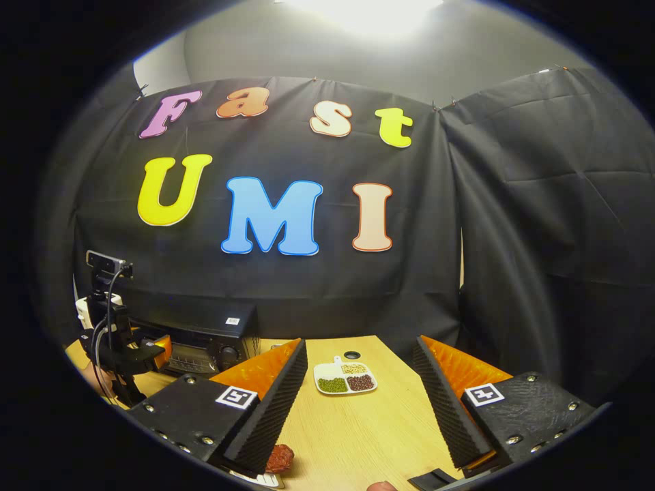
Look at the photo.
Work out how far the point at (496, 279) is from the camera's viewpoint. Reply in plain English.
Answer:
From the viewpoint of this photo, the point at (496, 279) is 62.2 cm away.
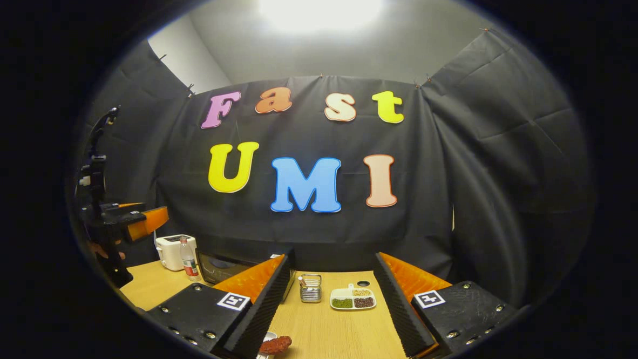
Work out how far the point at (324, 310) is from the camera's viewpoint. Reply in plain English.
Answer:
From the viewpoint of this photo, the point at (324, 310) is 39.2 cm away.
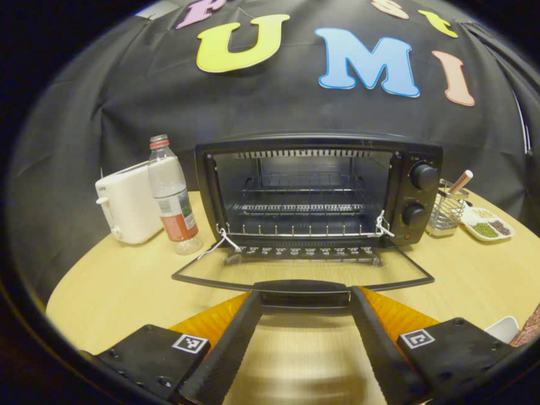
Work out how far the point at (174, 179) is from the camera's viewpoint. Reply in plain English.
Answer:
From the viewpoint of this photo, the point at (174, 179) is 30.4 cm away.
